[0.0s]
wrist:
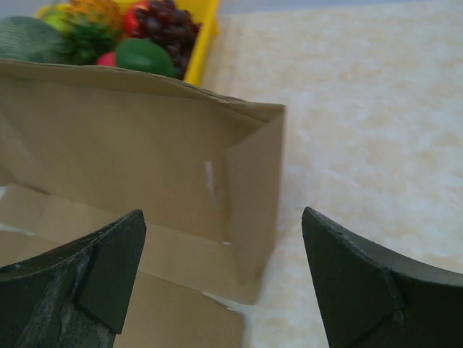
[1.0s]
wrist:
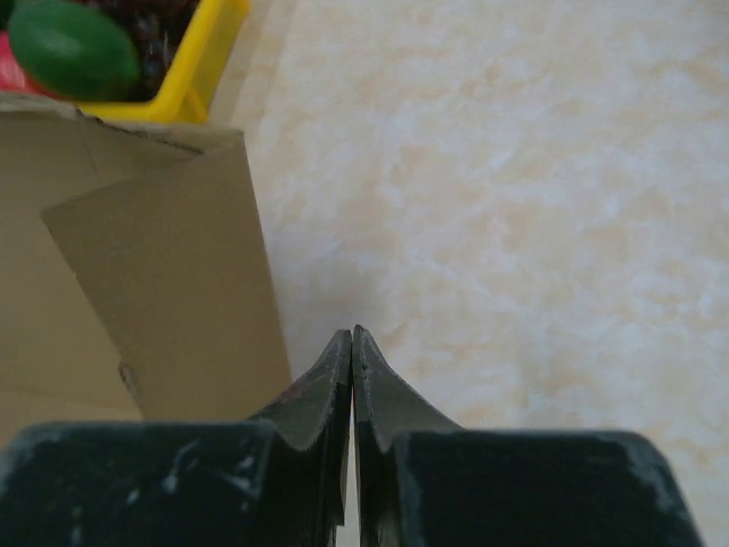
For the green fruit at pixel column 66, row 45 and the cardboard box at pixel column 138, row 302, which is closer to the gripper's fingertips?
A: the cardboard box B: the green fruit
A
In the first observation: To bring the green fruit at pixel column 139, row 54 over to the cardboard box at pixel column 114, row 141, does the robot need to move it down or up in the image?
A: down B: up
A
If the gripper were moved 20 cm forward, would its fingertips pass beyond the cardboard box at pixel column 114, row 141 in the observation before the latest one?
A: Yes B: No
A
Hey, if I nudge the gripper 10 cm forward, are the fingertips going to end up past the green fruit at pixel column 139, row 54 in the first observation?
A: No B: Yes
A
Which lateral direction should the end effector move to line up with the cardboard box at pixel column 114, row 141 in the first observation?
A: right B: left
B
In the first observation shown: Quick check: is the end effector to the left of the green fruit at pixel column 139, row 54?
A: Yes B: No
B
